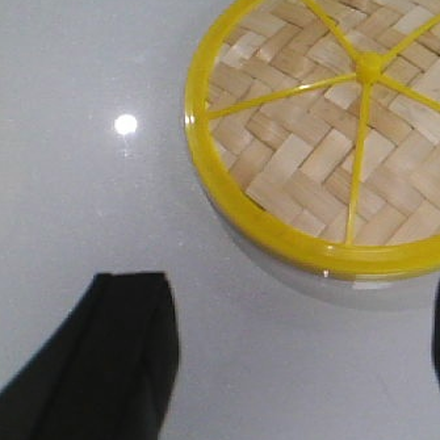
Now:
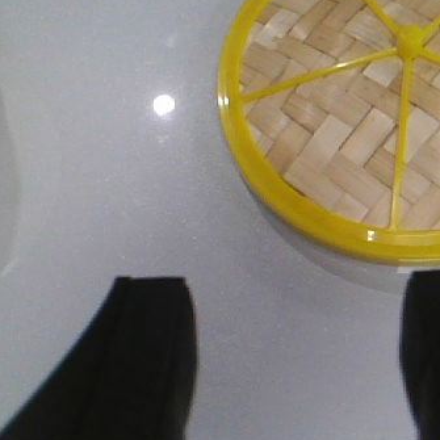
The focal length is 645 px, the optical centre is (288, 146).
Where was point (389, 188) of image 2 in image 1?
[346, 205]
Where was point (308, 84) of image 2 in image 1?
[271, 104]
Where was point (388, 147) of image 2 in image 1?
[345, 167]
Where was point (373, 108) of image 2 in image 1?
[333, 129]
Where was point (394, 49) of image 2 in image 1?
[354, 74]
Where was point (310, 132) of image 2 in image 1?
[272, 149]
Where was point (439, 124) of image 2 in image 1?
[394, 146]
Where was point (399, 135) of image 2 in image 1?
[357, 156]
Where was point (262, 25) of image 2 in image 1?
[229, 46]
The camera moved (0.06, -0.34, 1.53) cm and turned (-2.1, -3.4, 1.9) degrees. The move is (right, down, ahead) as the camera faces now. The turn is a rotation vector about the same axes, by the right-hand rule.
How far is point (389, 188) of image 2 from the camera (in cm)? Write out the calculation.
Same point in image 1: (346, 205)
Lens distortion: small
Without the rotation = (346, 205) rotated by (2.1, 3.4, -1.9) degrees = (386, 179)
Disparity in y = 179 - 188 = -9 px, too small to triangulate
Depth by eye ≈ 33.2 cm
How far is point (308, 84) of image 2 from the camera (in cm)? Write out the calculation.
Same point in image 1: (271, 104)
Lens distortion: small
Without the rotation = (271, 104) rotated by (2.1, 3.4, -1.9) degrees = (308, 80)
Disparity in y = 80 - 84 = -4 px, too small to triangulate
Depth by eye ≈ 35.7 cm
